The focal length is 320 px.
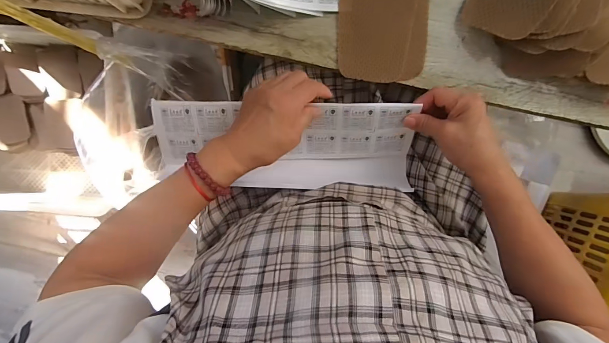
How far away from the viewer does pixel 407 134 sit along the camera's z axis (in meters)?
0.414

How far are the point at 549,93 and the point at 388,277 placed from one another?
1.214ft

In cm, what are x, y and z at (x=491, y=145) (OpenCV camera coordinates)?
(20.0, -2.8, 33.9)

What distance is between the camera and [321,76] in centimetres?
44.3

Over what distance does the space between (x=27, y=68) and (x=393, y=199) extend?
100.4 cm

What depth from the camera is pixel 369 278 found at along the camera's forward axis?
8.45 inches

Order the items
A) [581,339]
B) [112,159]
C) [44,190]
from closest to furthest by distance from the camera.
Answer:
[581,339], [112,159], [44,190]

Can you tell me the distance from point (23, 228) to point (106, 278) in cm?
105.9

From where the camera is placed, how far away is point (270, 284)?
21.9 cm

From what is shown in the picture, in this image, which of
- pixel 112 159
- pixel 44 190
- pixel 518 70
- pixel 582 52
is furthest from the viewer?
pixel 44 190

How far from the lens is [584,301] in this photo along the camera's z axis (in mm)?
320

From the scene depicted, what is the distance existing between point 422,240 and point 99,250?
306 millimetres

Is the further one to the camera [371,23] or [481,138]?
[371,23]

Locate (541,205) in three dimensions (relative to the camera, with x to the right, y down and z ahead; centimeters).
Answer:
(66.6, 9.6, 87.8)

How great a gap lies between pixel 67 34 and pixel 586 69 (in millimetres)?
728

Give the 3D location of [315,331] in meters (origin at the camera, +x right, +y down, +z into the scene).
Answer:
(0.007, 0.095, 0.185)

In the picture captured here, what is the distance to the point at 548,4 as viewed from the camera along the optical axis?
35.5 cm

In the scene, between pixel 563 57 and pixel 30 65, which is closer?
pixel 563 57

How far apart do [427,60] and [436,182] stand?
6.50 inches

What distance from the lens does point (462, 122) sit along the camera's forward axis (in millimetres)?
347

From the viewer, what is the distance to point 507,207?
1.113 ft

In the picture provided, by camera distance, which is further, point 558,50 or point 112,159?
point 112,159

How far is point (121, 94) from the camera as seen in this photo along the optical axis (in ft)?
2.613
